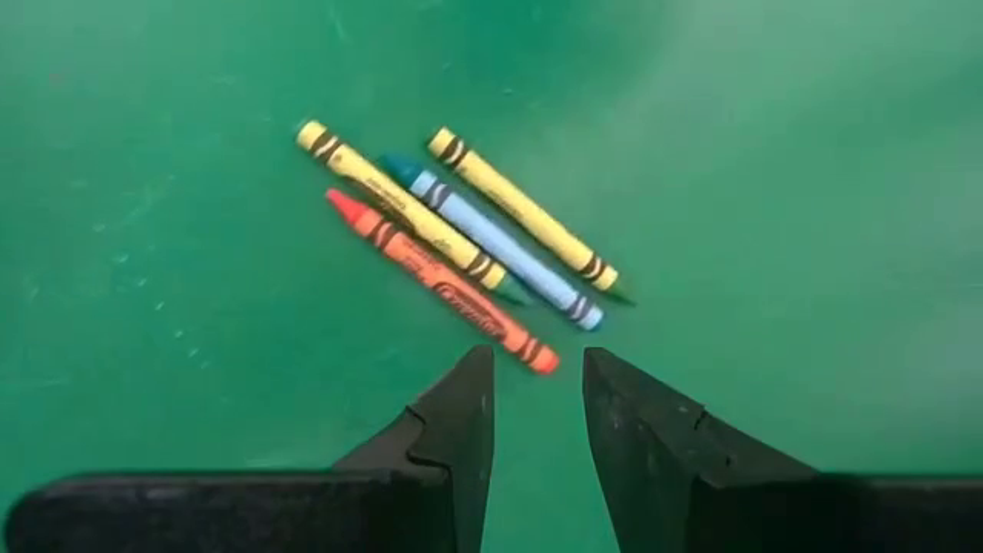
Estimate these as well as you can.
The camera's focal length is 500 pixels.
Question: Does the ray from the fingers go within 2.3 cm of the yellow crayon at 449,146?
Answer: No

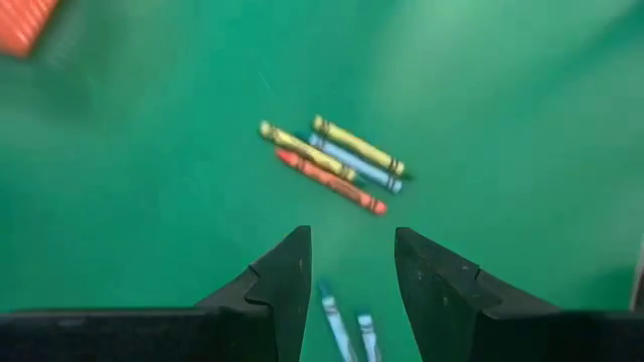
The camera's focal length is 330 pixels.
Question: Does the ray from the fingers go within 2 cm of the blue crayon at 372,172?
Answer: No

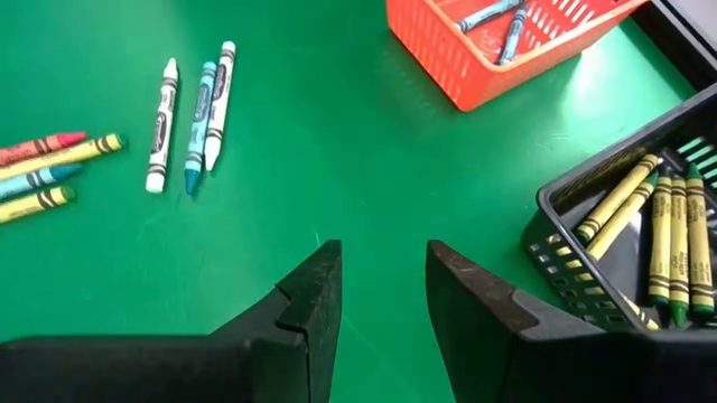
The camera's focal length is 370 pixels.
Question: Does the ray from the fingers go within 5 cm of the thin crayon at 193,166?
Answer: No

